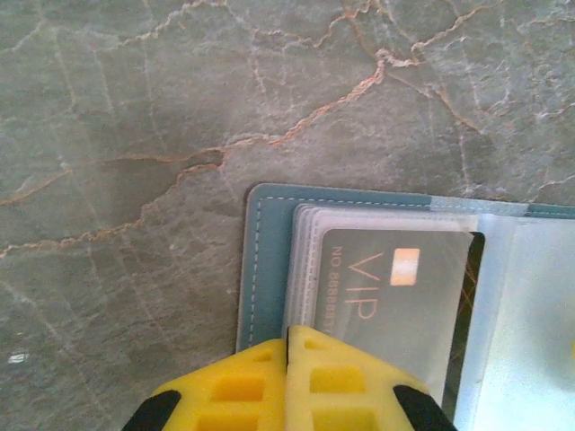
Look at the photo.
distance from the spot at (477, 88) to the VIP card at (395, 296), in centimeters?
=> 7.3 centimeters
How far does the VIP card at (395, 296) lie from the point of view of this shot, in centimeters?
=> 10.4 centimeters
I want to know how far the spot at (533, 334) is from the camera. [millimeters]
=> 136 millimeters
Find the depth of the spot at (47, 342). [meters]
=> 0.088 meters
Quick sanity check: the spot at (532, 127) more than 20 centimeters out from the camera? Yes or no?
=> no
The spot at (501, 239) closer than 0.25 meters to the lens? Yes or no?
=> yes
